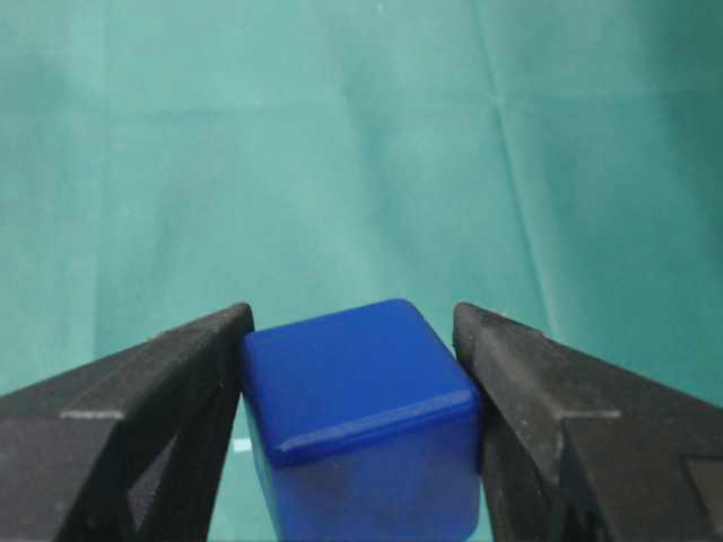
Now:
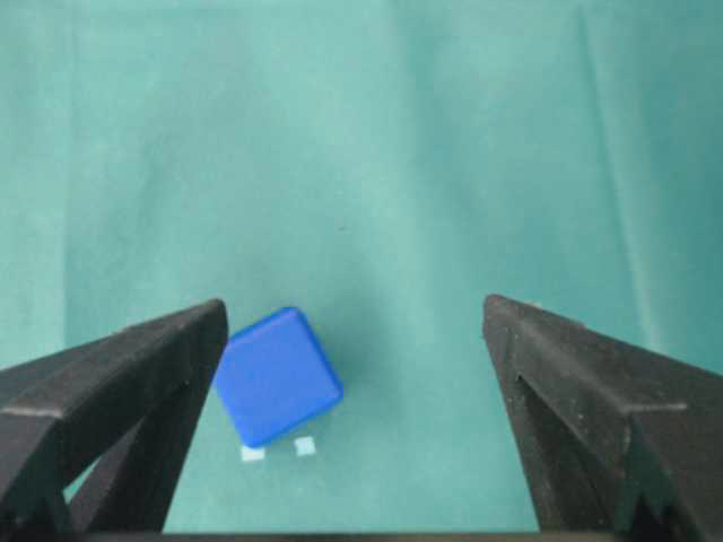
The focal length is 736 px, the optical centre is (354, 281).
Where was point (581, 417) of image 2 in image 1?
on the gripper
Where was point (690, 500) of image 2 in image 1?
on the gripper
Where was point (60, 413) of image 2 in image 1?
on the gripper
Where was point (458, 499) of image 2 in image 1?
hidden
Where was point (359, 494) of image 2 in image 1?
hidden
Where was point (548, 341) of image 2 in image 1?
on the gripper
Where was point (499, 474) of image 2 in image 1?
hidden
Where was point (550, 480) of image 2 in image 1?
on the gripper
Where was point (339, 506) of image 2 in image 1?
hidden
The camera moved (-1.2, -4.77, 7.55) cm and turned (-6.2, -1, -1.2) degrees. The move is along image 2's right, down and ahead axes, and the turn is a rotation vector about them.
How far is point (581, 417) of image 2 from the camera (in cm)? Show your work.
Match in image 1: it moves with the camera, so can't triangulate
Estimated depth ≈ 10.1 cm
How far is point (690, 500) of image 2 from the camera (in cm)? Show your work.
Match in image 1: it moves with the camera, so can't triangulate
Estimated depth ≈ 7.7 cm
